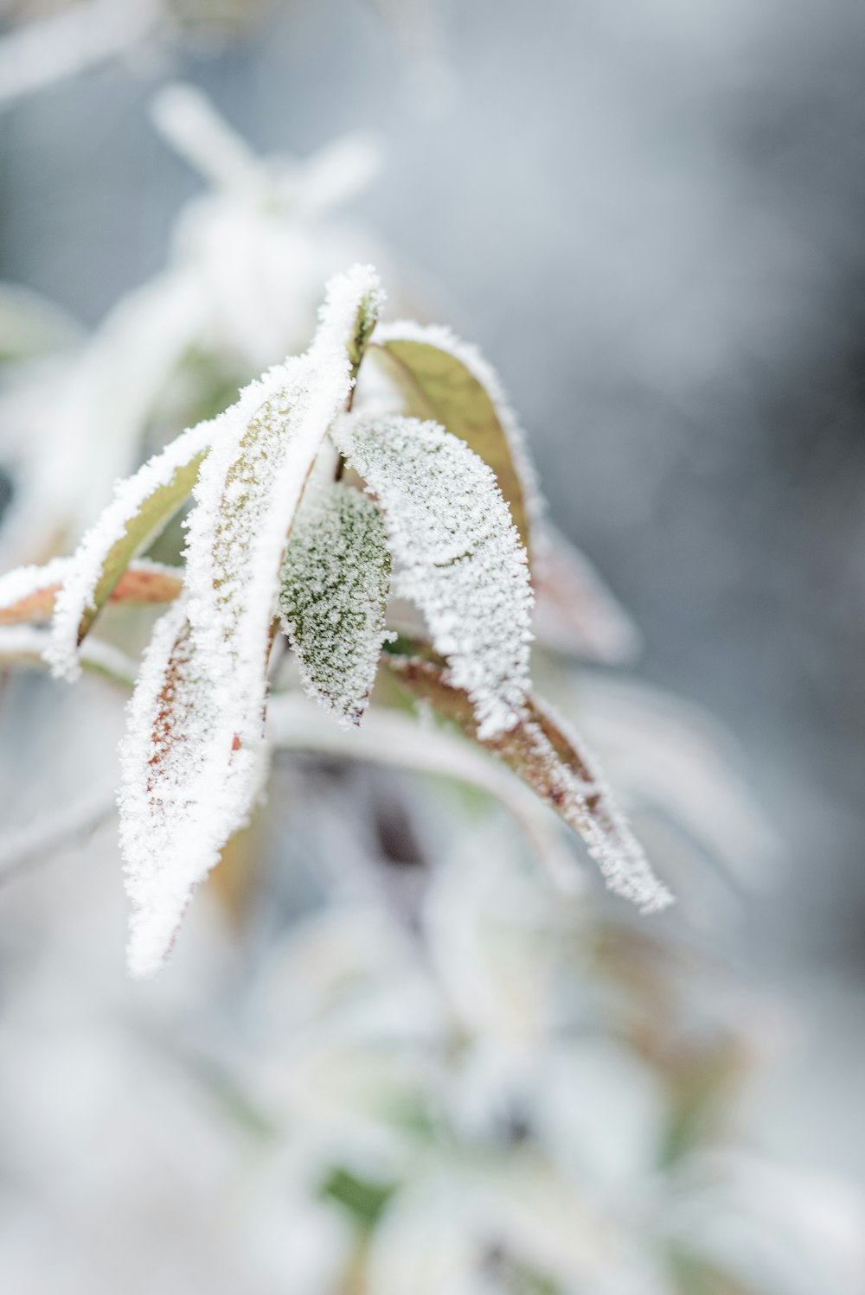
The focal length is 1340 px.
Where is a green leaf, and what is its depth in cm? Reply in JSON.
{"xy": [542, 771], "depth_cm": 16.0}
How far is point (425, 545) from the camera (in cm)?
14.1
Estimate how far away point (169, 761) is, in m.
0.148
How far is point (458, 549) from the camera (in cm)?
14.2
